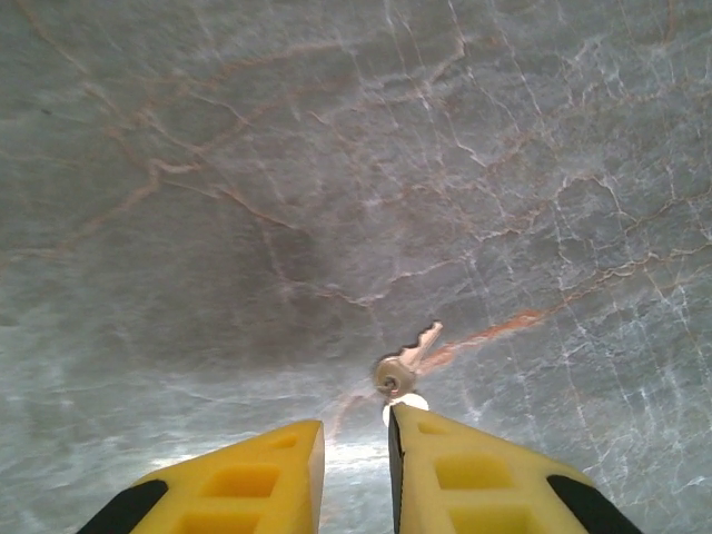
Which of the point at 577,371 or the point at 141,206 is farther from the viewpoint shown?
the point at 577,371

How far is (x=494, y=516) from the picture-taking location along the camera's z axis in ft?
0.193

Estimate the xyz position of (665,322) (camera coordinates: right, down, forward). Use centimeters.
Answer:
(11.8, 2.0, 16.3)

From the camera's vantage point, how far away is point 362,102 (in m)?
0.140

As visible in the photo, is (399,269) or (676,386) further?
(676,386)

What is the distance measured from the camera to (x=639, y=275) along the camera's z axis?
0.524 feet

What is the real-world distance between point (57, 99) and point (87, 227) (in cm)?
3.8

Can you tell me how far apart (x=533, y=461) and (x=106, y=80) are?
0.474 ft

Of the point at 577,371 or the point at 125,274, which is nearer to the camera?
the point at 125,274

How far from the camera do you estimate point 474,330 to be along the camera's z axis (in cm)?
15.1

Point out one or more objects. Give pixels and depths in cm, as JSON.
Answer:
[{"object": "key", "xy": [406, 358], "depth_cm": 14.7}]

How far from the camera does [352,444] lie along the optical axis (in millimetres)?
146

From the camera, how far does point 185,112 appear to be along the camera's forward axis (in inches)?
5.17

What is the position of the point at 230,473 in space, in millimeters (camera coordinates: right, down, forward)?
(-20, 34, 72)

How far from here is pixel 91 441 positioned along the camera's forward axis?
0.133m

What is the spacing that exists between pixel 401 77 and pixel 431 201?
0.041m

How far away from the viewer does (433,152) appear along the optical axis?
0.474 feet

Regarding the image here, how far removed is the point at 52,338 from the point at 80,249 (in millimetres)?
28
